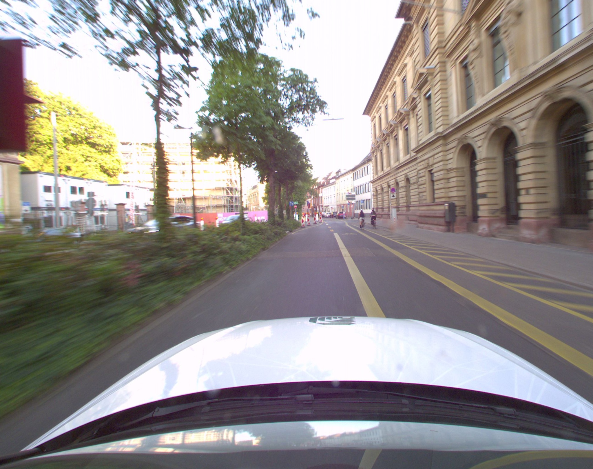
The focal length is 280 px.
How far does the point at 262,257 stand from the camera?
9.65 metres

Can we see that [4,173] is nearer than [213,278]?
No

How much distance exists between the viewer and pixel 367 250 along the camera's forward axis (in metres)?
10.6

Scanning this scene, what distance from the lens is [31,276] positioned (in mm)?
3670

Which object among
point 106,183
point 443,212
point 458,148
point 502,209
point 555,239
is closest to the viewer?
point 555,239

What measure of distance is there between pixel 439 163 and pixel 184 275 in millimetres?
15582

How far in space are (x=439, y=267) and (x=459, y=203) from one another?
9598mm

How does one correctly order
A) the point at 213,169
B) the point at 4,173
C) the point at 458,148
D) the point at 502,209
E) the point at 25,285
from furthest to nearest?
the point at 213,169, the point at 4,173, the point at 458,148, the point at 502,209, the point at 25,285

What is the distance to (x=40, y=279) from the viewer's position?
141 inches

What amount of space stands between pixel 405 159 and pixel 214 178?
5029 centimetres

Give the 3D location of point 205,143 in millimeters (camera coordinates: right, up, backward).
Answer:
(-3532, 3571, -11349)

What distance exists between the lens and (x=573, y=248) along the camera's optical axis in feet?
25.0

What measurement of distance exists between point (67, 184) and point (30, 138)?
2925cm

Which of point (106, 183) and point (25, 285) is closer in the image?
point (25, 285)

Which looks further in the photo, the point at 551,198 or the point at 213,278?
the point at 551,198

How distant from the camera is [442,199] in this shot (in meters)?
15.9

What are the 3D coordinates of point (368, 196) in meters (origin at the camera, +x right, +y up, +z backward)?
(15.00, 7.79, -55.47)

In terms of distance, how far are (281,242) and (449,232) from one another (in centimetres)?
934

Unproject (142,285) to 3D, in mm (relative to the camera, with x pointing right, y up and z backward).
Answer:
(-2534, -828, -5165)

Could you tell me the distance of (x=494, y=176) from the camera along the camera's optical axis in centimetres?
1161

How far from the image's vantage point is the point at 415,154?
2118 centimetres

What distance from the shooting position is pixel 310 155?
29412 millimetres

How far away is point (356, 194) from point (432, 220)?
4851cm
